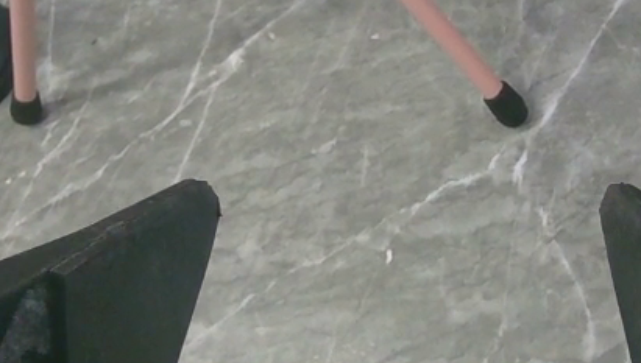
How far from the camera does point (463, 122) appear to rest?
1.344ft

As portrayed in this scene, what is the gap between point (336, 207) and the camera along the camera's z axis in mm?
417

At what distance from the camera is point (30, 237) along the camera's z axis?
48.3cm

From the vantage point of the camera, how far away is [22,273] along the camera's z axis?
98 mm

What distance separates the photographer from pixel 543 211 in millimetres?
373

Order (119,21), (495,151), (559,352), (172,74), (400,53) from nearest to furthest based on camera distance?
(559,352) < (495,151) < (400,53) < (172,74) < (119,21)

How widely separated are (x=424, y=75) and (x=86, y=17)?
0.918 ft

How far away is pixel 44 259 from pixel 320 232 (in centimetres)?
31.2

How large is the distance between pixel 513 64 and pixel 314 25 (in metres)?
0.14

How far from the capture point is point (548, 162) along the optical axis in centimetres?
38.2

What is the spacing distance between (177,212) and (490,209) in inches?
11.00

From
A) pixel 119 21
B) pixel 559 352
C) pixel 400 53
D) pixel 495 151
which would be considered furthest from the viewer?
pixel 119 21

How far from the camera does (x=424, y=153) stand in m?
0.41

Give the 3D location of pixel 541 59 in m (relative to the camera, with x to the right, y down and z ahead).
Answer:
(0.140, -0.076, 0.408)

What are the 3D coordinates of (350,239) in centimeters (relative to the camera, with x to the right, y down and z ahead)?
(1.9, 3.3, 40.7)

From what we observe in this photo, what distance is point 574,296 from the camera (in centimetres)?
35.1

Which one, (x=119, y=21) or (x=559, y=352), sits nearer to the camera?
(x=559, y=352)

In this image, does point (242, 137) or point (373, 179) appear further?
point (242, 137)

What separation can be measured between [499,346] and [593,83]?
0.17m

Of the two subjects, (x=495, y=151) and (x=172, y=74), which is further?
(x=172, y=74)

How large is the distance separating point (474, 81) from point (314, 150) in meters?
0.12

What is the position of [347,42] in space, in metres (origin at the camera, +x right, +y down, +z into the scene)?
(0.019, -0.095, 0.461)

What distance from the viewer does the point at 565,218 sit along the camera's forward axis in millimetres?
367
